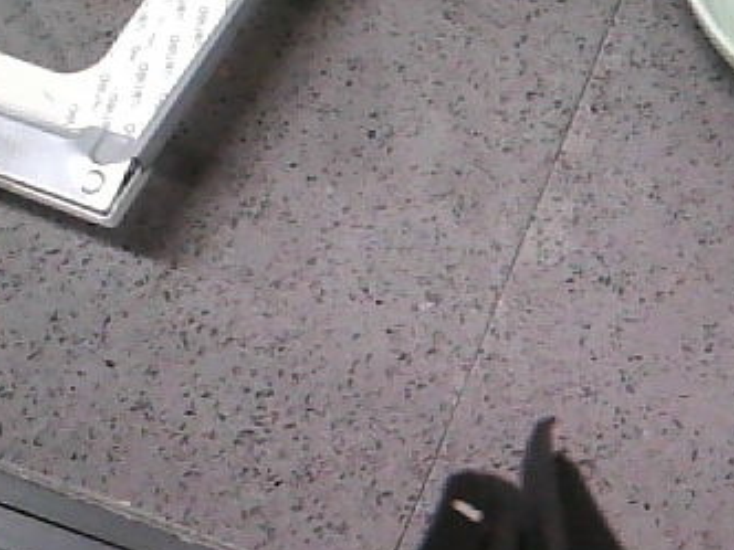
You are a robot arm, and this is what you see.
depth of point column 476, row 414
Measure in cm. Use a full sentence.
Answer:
The z-distance from the camera to point column 476, row 414 is 31.4 centimetres.
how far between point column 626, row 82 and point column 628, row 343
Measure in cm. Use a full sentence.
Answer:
In the real scene, point column 626, row 82 and point column 628, row 343 are separated by 9.9 centimetres, point to point.
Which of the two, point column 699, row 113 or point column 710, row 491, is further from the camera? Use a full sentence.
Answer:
Of point column 699, row 113 and point column 710, row 491, the more remote from the camera is point column 699, row 113.
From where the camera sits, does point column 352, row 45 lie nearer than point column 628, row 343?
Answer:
no
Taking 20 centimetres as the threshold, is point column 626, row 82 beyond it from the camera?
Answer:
yes
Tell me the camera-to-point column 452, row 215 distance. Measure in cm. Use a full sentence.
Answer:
Point column 452, row 215 appears at a camera distance of 34.7 centimetres.
